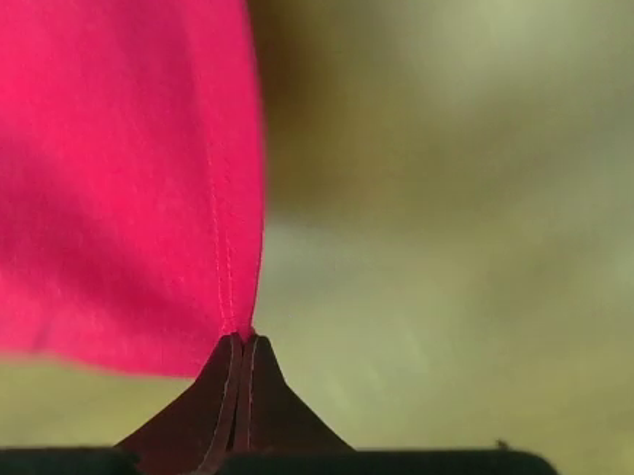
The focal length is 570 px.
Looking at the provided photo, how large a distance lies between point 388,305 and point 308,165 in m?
0.071

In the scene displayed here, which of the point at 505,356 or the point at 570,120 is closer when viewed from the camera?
the point at 570,120

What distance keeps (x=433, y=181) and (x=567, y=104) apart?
0.178 feet

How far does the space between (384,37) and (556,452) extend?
189 mm

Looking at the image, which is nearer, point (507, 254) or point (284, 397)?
point (284, 397)

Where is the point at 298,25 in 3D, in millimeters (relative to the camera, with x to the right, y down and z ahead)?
(-8, -85, 236)

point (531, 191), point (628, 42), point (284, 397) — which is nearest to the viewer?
point (284, 397)

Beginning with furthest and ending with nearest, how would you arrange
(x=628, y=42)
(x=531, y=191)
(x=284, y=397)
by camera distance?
(x=531, y=191) → (x=628, y=42) → (x=284, y=397)

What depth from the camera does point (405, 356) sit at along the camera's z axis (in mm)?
259

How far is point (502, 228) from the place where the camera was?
0.234 m

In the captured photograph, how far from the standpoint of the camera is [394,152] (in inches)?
9.38

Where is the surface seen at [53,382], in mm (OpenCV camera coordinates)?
(-159, 87, 328)

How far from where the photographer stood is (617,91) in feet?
0.693

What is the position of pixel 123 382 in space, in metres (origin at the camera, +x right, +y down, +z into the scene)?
(-0.110, 0.082, 0.312)

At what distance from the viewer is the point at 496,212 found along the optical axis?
23.3 cm

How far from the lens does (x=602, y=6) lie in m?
0.206

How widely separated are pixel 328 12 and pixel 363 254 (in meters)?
0.099

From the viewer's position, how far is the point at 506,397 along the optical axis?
0.824ft

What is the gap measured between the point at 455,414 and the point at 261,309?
0.101 m

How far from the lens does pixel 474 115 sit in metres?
0.226

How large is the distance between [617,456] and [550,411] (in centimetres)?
3.2

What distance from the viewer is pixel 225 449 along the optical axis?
7.7 cm
